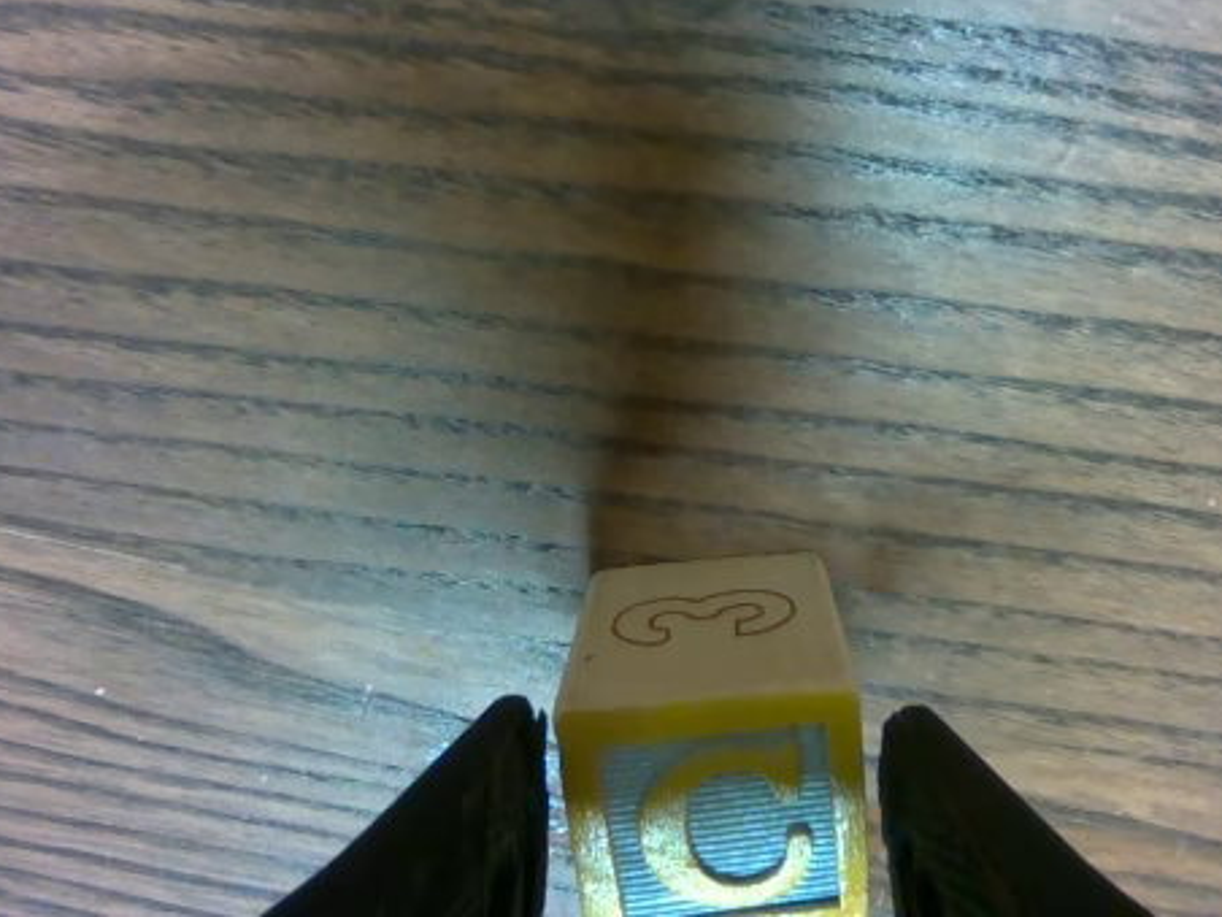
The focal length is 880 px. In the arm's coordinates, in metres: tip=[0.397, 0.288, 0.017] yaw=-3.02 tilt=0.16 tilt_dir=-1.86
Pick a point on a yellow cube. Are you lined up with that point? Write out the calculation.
Yellow cube: at (709, 723)
Spot straight below the gripper: (733, 748)
Gap right in the image ≈ -0.003 m
Gap up in the image ≈ 0.010 m
Image right, in the arm's axes = (cos(yaw), sin(yaw)) = (cos(-3.02), sin(-3.02)) = (-0.993, -0.121)
Image up, in the arm's axes = (-sin(yaw), cos(yaw)) = (0.121, -0.993)
Move = gap right × image right + gap up × image up = -0.003 × (-0.993, -0.121) + 0.010 × (0.121, -0.993) = (0.004, -0.010) m
Target = tip + move = (0.397, 0.288) + (0.004, -0.010) = (0.401, 0.278) m
Distance to move = √(0.004² + (-0.010)²) = 0.011 m
Lined up (within 0.02 m)? 0.011 < 0.02, so yes
